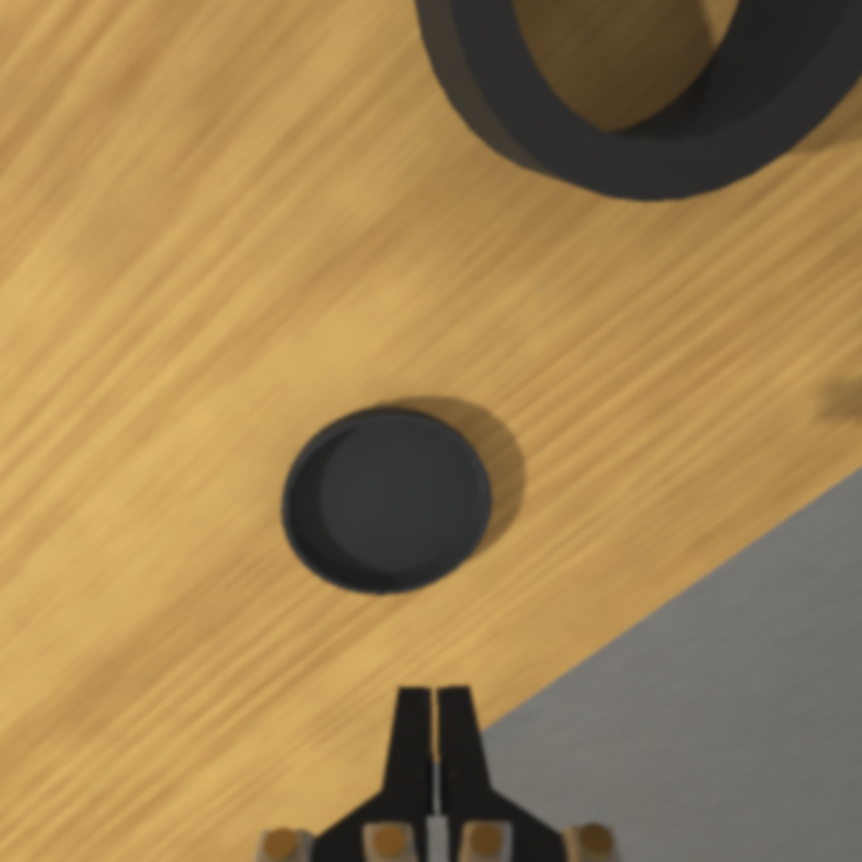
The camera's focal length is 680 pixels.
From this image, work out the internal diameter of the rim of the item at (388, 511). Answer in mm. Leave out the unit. 67
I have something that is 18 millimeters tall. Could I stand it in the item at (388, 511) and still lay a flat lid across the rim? no
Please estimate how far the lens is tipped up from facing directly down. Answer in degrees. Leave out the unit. 27
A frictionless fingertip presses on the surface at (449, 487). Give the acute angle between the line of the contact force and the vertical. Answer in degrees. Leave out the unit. 0
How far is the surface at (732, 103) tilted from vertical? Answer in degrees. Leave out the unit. 0
